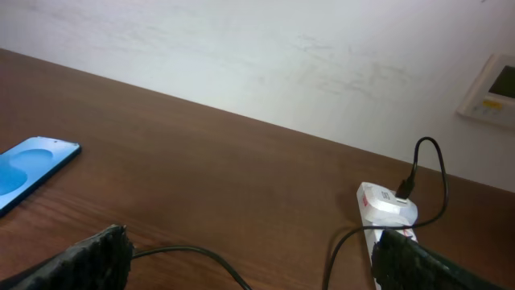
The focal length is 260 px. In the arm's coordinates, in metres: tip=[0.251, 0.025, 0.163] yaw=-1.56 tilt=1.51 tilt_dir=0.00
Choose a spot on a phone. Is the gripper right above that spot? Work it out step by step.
Phone: at (33, 160)
Spot straight below the gripper: below the image
Gap right in the image: about -0.265 m
Gap up in the image: about 0.219 m
Image right, in the arm's axes = (cos(yaw), sin(yaw)) = (cos(-1.56), sin(-1.56)) = (0.011, -1.000)
Image up, in the arm's axes = (-sin(yaw), cos(yaw)) = (1.000, 0.011)
Move = gap right * image right + gap up * image up = -0.265 * (0.011, -1.000) + 0.219 * (1.000, 0.011) = (0.216, 0.267) m
Goal = tip + move = (0.251, 0.025) + (0.216, 0.267) = (0.467, 0.292) m
Length of the move = sqrt(0.216^2 + 0.267^2) = 0.343 m
Lined up (within 0.02 m)? 0.343 >= 0.02, so no
